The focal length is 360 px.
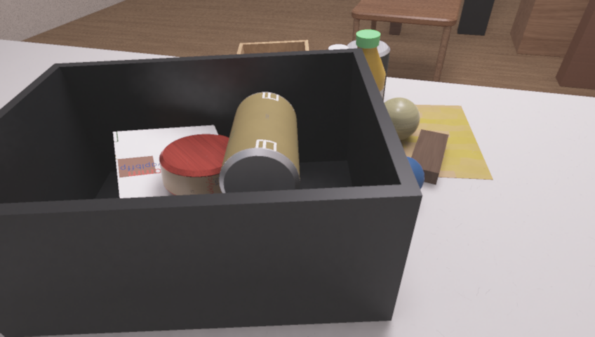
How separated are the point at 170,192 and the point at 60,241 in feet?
0.403

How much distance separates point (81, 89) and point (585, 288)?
61.9 cm

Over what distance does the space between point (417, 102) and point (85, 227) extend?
0.582 metres

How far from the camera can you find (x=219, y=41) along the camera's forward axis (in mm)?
2631

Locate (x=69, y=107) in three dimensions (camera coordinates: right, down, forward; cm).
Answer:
(-28.7, -7.6, 45.3)

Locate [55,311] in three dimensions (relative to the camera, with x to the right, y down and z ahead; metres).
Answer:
(-0.220, 0.129, 0.327)

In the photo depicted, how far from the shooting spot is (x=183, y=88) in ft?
1.510

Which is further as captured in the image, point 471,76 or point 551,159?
point 471,76

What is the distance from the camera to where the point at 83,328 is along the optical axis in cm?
34.8

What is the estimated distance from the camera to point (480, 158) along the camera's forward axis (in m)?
0.537

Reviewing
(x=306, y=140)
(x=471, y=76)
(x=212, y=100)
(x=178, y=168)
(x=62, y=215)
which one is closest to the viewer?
(x=62, y=215)

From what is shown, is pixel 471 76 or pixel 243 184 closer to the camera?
pixel 243 184

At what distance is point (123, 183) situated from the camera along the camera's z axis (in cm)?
37.4

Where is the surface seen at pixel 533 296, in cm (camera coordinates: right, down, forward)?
(24.0, 13.0, 36.6)

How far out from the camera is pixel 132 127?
1.626 ft

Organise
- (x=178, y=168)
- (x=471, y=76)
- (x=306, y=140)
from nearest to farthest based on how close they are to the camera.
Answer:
(x=178, y=168) < (x=306, y=140) < (x=471, y=76)

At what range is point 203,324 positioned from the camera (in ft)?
1.141

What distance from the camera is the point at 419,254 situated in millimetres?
411

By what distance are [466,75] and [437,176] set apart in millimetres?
1833

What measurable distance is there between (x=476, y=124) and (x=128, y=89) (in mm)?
537

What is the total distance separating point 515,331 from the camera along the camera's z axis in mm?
341

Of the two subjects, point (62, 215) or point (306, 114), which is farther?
point (306, 114)

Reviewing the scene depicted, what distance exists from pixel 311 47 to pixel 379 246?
7.780 feet
